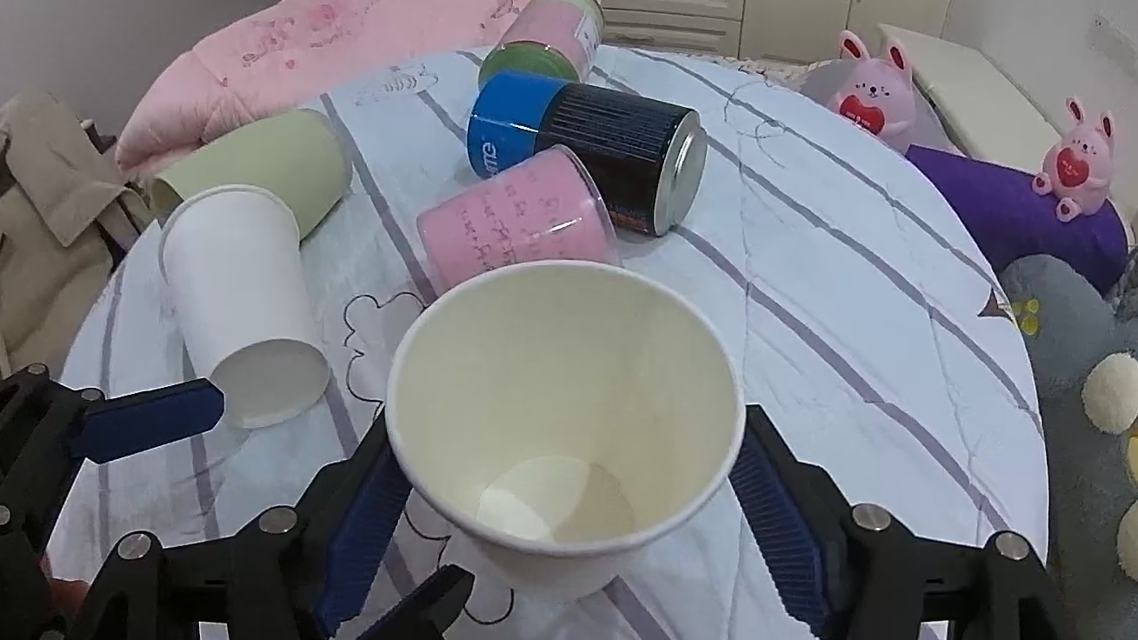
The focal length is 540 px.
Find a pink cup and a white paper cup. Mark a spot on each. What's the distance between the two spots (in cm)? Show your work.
Pink cup: at (543, 209), depth ≈ 20.1 cm
White paper cup: at (229, 248), depth ≈ 18.1 cm
Gap in the image plane ≈ 12.5 cm
Depth gap = 20.1 − 18.1 = 2.0 cm
Total distance = √(gap in the image plane² + depth gap²) = √(12.5² + 2.0²) = 12.7 cm
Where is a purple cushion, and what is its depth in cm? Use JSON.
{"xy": [1012, 224], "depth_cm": 50.4}
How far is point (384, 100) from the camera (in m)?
0.39
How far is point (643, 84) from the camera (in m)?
0.38
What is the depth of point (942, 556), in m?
0.06
